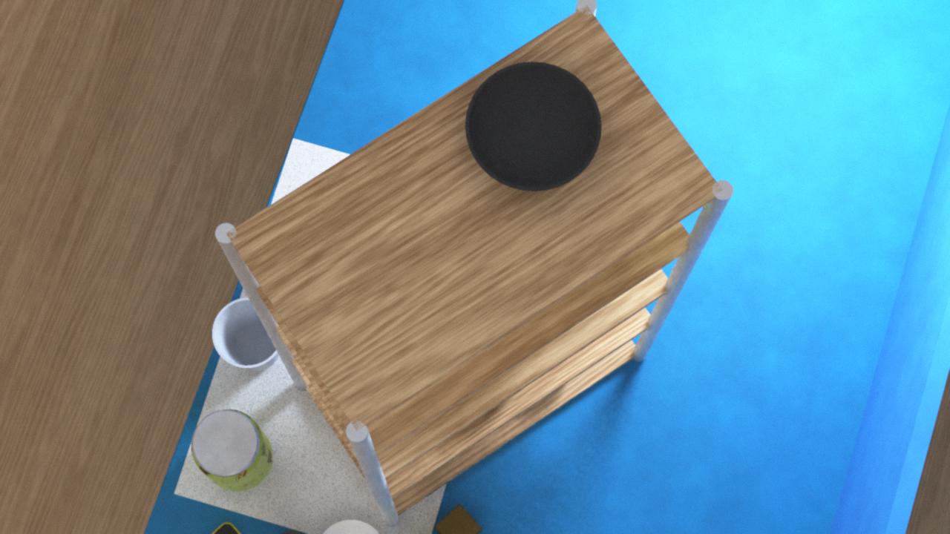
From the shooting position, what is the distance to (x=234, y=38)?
3052 mm

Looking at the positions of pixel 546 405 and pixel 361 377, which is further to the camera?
pixel 546 405

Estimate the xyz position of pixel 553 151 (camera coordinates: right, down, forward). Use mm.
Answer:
(68, -100, 1502)

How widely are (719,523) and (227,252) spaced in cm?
89.2

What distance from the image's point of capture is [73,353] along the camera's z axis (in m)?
2.91

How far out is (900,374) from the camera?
2032mm

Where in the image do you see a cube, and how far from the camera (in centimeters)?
(458, 523), 211.8 centimeters

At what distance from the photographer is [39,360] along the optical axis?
291.1 centimetres

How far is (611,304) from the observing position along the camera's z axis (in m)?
1.84

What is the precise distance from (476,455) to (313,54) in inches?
43.58

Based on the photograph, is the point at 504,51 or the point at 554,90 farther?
the point at 504,51

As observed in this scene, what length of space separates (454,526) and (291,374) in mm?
273

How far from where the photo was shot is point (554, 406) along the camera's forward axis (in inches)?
85.83

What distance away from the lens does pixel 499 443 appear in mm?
2168

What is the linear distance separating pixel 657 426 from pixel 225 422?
54.3cm

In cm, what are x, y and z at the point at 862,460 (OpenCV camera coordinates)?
(46.8, 23.4, 210.2)

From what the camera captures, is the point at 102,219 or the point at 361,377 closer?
the point at 361,377

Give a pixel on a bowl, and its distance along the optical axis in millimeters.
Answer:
(533, 126), 1507 millimeters

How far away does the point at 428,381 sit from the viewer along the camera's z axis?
4.779 ft
